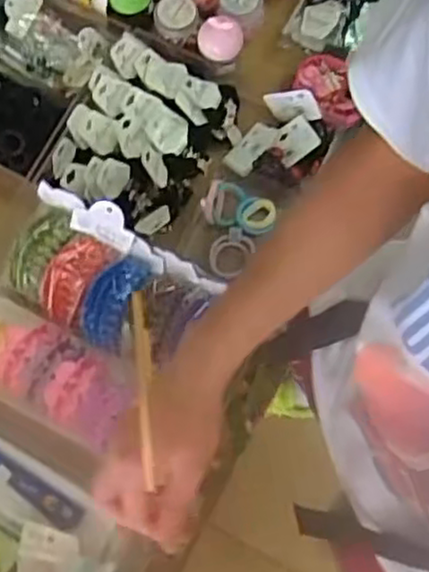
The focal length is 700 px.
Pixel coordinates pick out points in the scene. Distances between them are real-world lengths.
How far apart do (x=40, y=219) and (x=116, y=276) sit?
106 millimetres

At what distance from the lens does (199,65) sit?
2.744ft

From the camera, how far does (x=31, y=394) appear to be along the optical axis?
765mm

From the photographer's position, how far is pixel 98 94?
2.594 feet

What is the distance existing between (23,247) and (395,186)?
0.43 meters

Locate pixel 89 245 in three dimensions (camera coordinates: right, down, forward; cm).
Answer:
(-13.7, -4.6, 76.3)

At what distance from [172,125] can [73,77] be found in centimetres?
13.6

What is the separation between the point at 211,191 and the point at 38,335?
251mm

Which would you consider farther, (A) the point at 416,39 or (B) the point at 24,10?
(B) the point at 24,10

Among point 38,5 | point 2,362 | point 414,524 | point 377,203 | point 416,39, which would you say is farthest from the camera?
point 38,5

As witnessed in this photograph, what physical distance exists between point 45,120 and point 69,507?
0.41 m

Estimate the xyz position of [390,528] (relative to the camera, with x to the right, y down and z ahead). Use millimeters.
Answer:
(144, 196, 606)

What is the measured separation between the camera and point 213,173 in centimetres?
82.7

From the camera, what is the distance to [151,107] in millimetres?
807

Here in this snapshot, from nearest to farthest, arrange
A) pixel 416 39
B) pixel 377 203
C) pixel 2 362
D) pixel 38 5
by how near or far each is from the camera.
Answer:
pixel 416 39 → pixel 377 203 → pixel 2 362 → pixel 38 5

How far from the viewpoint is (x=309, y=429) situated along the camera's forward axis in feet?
4.76

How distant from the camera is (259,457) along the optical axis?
1.45 metres

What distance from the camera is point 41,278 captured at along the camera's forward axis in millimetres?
784

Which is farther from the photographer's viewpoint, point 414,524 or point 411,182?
point 414,524

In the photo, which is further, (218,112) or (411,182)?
(218,112)

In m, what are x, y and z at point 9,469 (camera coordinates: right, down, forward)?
(-0.208, 0.182, 0.741)

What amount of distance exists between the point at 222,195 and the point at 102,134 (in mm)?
156

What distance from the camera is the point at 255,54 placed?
0.86 m
